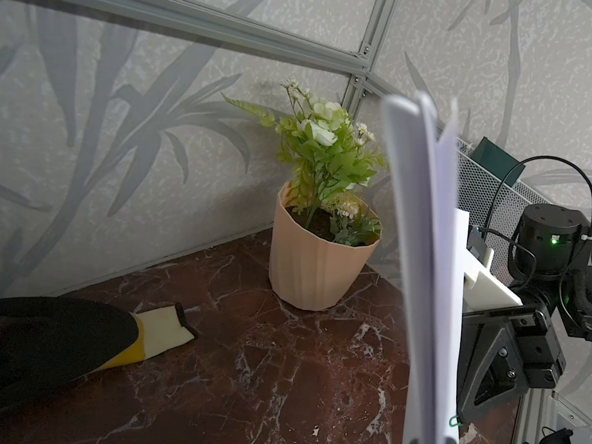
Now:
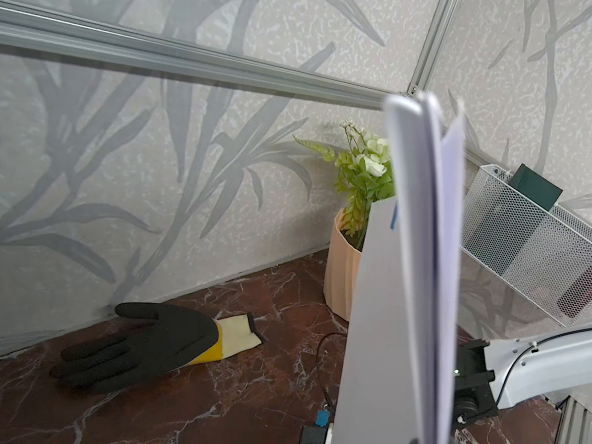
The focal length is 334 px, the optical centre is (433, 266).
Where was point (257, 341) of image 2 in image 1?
[189, 336]
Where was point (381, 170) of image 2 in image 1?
[331, 139]
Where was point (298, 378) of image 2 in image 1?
[242, 376]
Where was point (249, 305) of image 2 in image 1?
[177, 295]
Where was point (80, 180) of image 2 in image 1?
out of view
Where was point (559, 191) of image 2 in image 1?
[521, 167]
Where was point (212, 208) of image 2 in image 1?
[121, 180]
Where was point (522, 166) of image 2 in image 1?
[484, 139]
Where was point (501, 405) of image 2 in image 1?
moved
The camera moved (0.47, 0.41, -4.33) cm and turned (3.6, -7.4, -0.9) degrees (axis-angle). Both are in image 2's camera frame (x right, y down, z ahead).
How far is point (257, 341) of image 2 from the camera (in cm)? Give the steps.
Match in image 1: (189, 336)
Lens distortion: small
Corrected for the turn = (189, 336) rotated by (-3.6, 7.4, 0.9) degrees = (246, 348)
Disparity in x = 246 - 257 = -11 px
Pixels from centre = 246 - 433 = -187 px
Depth = (focal length * move right - pixels from centre * move ahead) / disparity = (334 * 0.47 - (-187) * (-4.33)) / (-11) = (156.98 - 809.71) / (-11) = -652.73 / (-11) = 59.3 cm
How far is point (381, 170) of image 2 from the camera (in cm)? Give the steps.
Match in image 1: (331, 139)
Lens distortion: small, but non-square pixels can throw off triangulation
Depth ≈ 62.8 cm
